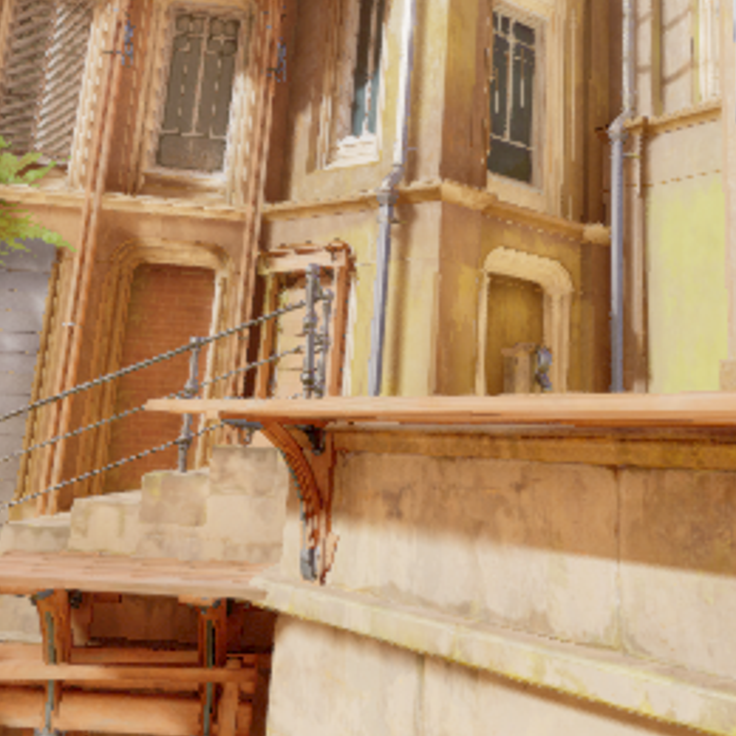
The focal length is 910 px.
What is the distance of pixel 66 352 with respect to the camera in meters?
12.2

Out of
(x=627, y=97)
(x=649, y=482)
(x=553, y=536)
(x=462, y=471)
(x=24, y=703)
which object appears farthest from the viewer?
(x=627, y=97)

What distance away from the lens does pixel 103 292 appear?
12522 millimetres

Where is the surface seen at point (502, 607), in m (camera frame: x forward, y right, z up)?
(4.38, 0.63, -1.06)

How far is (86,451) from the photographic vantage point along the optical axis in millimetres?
12431

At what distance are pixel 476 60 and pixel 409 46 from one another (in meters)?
1.00

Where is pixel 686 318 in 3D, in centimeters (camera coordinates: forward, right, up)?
(1176, 420, 71)

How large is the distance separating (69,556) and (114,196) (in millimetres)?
7058

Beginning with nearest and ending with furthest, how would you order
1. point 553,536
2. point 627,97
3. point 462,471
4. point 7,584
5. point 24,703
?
point 553,536, point 462,471, point 7,584, point 24,703, point 627,97

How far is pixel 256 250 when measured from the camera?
41.0 feet

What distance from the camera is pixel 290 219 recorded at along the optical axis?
1237 cm

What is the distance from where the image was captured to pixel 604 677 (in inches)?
147

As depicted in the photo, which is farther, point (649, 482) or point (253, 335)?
point (253, 335)

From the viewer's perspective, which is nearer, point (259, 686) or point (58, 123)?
point (259, 686)

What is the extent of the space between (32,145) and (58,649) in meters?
8.42

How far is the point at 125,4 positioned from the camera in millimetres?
12628

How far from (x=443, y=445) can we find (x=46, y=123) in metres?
10.6

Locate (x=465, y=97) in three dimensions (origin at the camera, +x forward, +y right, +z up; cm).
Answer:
(1139, 128, 357)

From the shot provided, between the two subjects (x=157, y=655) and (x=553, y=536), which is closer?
(x=553, y=536)

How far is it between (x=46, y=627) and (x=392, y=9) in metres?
9.07

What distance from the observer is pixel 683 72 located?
12349 millimetres

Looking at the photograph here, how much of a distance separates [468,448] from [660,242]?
859 centimetres

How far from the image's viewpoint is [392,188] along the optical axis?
35.8ft
